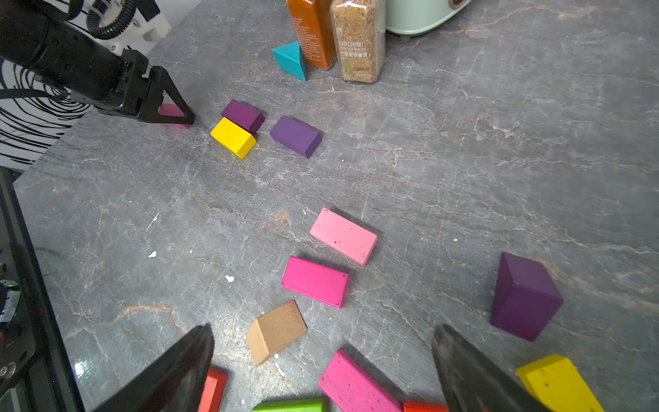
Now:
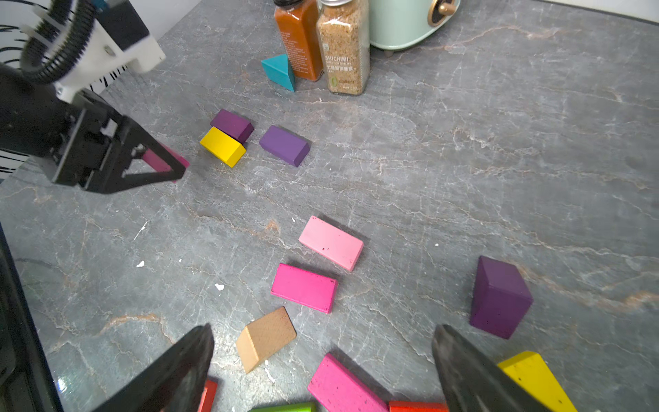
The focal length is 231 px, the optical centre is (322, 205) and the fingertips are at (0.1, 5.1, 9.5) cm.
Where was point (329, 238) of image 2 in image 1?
[342, 231]
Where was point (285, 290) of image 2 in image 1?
[295, 284]
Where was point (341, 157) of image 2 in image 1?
[354, 148]
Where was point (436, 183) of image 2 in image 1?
[455, 175]
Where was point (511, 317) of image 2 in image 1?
[537, 317]
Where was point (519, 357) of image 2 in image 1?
[545, 361]
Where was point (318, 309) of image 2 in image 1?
[329, 304]
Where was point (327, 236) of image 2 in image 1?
[339, 229]
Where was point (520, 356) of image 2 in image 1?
[546, 360]
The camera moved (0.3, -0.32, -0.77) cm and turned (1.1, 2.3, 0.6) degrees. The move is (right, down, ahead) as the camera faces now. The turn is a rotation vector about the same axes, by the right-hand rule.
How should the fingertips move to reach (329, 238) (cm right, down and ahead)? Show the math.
Same point in image 1: (342, 231)
Lens distortion: small
With the camera's turn undone = (342, 231) rotated by (-1.1, -2.3, -0.6) degrees = (333, 235)
Shift in x = 333 - 329 = 4 px, too small to triangulate
Depth: about 23.2 cm
Right of the camera: about 0.7 cm
Down from the camera: about 3.1 cm
Offset = (right, down, depth) - fingertips = (0.7, 3.1, 23.2) - (0.1, 5.1, 9.5) = (0.6, -2.0, 13.7) cm
Between the fingers? no
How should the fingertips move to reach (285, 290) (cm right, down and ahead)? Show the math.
Same point in image 1: (295, 284)
Lens distortion: small
With the camera's turn undone = (295, 284) rotated by (-1.1, -2.3, -0.6) degrees = (286, 290)
Shift in x = 286 - 285 = 1 px, too small to triangulate
Depth: about 22.2 cm
Right of the camera: about -3.6 cm
Down from the camera: about 7.7 cm
Offset = (right, down, depth) - fingertips = (-3.6, 7.7, 22.2) - (0.1, 5.1, 9.5) = (-3.7, 2.6, 12.7) cm
Between the fingers? no
